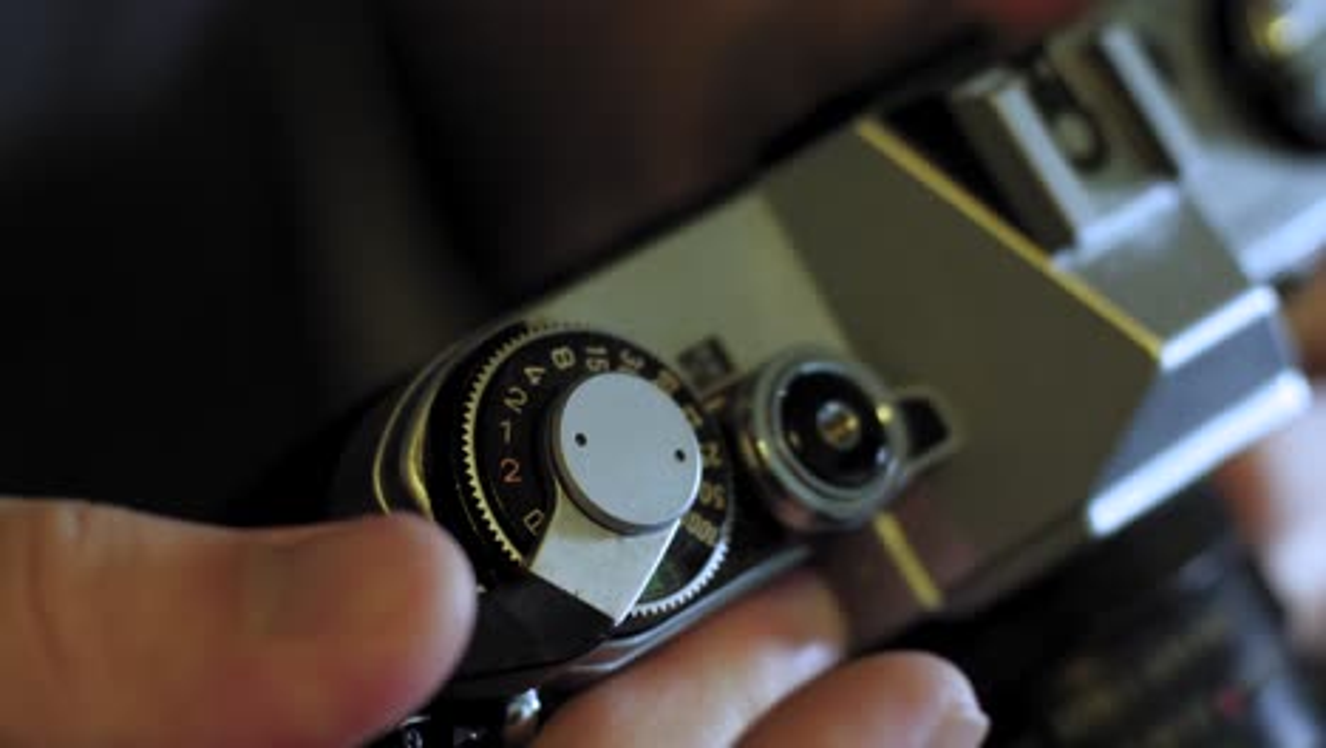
13 millimeters: is the shutter speed dial @ <582, 454> wider than that? Yes or no?
yes
30 millimeters: is the small round knob @ <823, 440> wider than that? Yes or no?
no
Please estimate how far the small round knob @ <823, 440> lies from the shutter speed dial @ <582, 454>. A rough figure will do.
29 millimeters
Say the depth of the shutter speed dial @ <582, 454>. A rough figure will do.
179 millimeters
Estimate the distance between the camera and the small round knob @ <823, 440>. A rough figure will do.
199 millimeters
